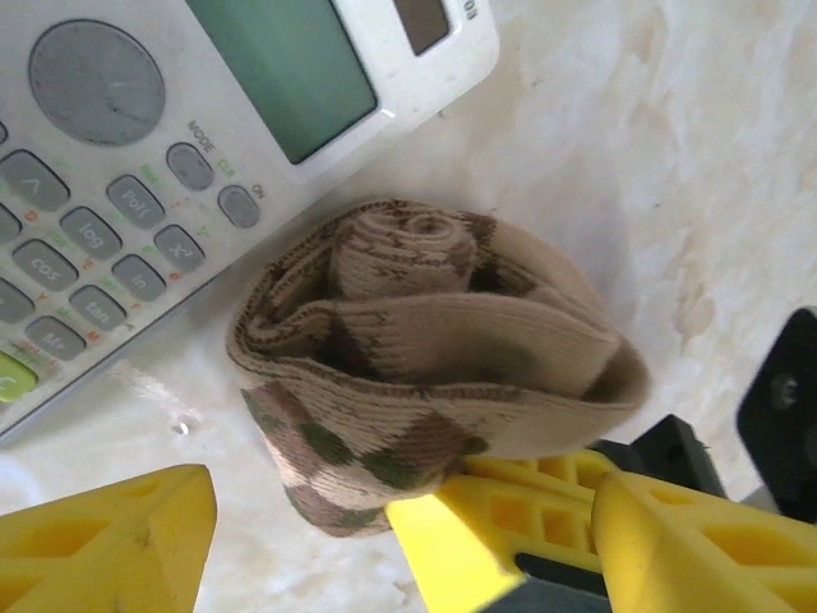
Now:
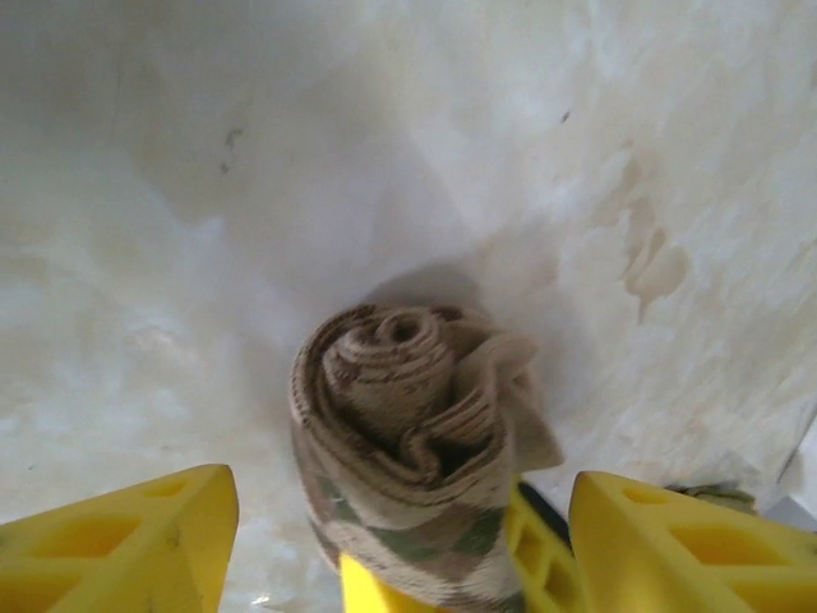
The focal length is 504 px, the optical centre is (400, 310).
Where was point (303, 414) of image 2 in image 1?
moved
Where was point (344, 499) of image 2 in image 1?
moved
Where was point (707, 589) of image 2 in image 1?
on the gripper
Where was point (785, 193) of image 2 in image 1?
[779, 262]
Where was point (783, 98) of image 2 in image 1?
[780, 197]
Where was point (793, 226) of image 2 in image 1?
[783, 287]
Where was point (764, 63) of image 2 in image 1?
[769, 175]
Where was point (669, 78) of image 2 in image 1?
[716, 184]
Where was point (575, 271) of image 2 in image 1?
[647, 311]
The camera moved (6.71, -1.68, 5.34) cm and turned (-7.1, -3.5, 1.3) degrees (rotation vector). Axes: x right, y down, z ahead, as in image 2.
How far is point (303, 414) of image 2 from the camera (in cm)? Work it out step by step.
Same point in image 1: it moved, so can't triangulate
Depth by eye: about 10.6 cm
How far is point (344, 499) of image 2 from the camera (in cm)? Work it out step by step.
Same point in image 1: it moved, so can't triangulate
Depth by eye: about 10.2 cm
